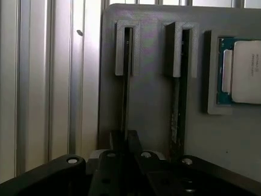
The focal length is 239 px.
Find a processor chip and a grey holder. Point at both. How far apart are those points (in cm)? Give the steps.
Processor chip: at (255, 71), depth ~ 15.8 cm
Grey holder: at (150, 110), depth ~ 17.3 cm
Offset across the image ~ 7.4 cm
Depth offset = 17.3 - 15.8 = 1.5 cm
Straight-line distance = sqrt(offset across the image**2 + depth offset**2) = sqrt(7.4**2 + 1.5**2) = 7.6 cm
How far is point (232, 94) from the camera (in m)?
0.159
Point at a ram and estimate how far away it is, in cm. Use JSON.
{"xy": [125, 99], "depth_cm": 16.8}
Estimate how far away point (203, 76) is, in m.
0.171
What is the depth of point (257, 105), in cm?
17.2
